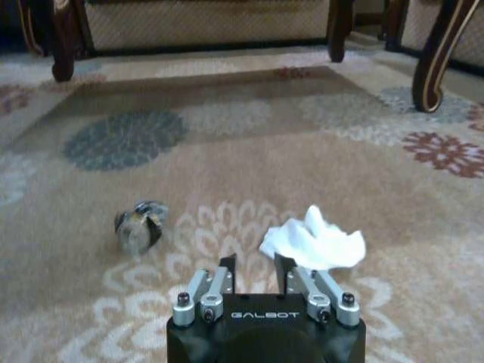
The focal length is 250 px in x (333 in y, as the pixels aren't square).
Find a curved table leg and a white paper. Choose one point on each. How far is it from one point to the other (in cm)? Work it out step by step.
Curved table leg: pixel (426, 94), depth ≈ 83.1 cm
White paper: pixel (316, 243), depth ≈ 37.4 cm
Offset across the image ≈ 59.1 cm
Depth offset = 83.1 − 37.4 = 45.7 cm
Distance = √(offset across the image² + depth offset²) = √(59.1² + 45.7²) = 74.7 cm
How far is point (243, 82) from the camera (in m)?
1.154
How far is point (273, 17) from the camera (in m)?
1.695
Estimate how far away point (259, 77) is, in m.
1.207
